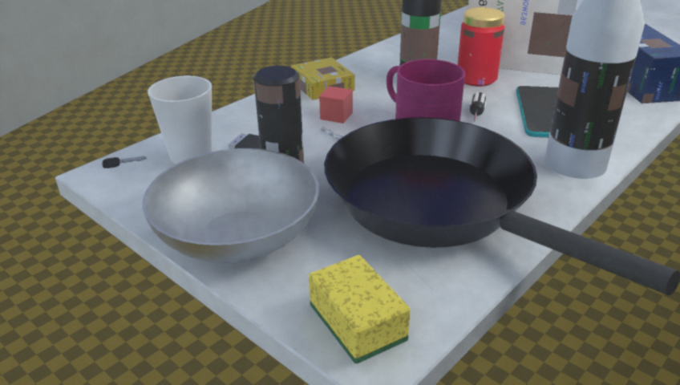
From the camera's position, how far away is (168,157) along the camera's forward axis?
825 millimetres

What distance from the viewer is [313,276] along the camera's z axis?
564 mm

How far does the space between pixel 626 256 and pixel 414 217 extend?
9.06 inches

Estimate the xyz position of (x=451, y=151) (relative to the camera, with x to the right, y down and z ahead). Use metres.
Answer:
(0.144, -0.052, 0.805)

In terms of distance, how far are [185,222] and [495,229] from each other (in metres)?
0.336

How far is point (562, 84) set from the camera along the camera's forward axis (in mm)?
737

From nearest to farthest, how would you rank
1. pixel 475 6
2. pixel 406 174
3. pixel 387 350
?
pixel 387 350, pixel 406 174, pixel 475 6

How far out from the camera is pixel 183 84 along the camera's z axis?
811mm

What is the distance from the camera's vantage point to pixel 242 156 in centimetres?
73.0

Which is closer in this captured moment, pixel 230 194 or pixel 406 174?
pixel 230 194

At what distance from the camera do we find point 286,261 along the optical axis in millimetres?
644

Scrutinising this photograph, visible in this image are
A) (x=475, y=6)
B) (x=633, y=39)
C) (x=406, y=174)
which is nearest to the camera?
(x=633, y=39)

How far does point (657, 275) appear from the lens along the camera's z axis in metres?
0.513

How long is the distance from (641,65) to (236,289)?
70.1 centimetres

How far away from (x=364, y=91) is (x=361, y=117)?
91 millimetres

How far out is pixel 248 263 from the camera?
2.104ft

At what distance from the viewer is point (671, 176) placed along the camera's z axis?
2510 mm

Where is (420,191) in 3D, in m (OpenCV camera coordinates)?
(0.096, -0.001, 0.742)

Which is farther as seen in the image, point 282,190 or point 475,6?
point 475,6

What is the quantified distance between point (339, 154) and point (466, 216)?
6.67 inches

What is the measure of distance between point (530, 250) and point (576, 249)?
0.086 metres

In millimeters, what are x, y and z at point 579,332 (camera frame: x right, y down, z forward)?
(695, 406, 1814)

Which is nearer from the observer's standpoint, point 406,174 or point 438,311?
point 438,311
